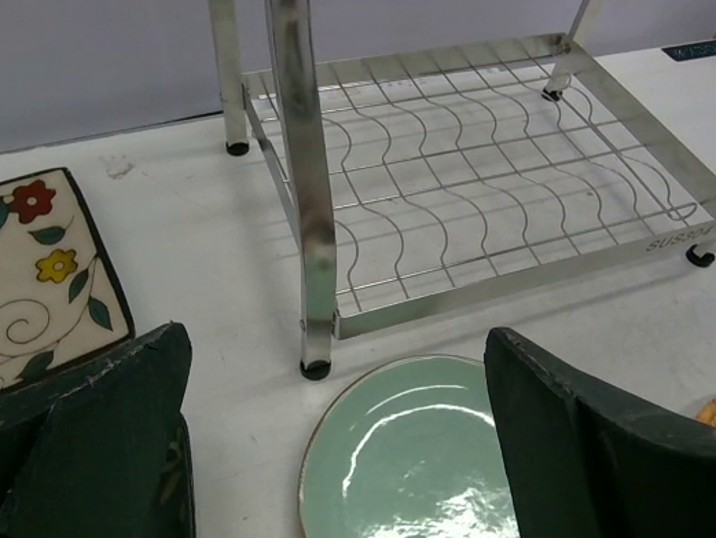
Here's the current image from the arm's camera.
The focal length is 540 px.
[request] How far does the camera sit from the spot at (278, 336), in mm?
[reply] Roughly 425 mm from the viewpoint.
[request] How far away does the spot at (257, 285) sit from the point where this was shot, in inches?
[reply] It's 17.9 in away.
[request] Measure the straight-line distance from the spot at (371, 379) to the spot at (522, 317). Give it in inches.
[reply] approx 5.9 in
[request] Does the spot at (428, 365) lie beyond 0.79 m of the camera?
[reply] no
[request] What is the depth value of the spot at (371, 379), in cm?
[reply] The depth is 38.9 cm.
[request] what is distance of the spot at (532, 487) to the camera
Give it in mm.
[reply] Close to 109 mm.
